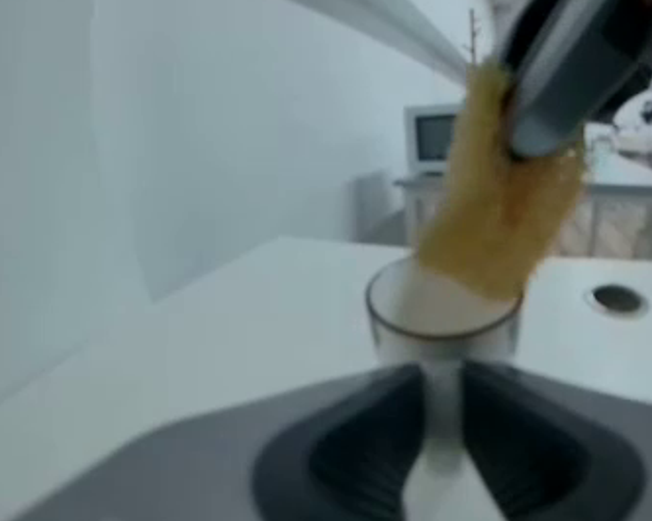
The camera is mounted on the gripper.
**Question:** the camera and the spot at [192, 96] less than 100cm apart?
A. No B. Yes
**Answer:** B

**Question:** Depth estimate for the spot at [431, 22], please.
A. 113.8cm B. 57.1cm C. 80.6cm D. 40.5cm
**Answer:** A

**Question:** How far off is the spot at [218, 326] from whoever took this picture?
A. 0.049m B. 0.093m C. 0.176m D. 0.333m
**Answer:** D

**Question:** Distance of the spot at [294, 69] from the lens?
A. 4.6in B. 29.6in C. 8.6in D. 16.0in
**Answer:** B

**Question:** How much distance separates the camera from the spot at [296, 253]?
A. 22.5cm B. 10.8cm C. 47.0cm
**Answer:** C

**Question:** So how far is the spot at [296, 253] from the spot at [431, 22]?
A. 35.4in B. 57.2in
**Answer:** B

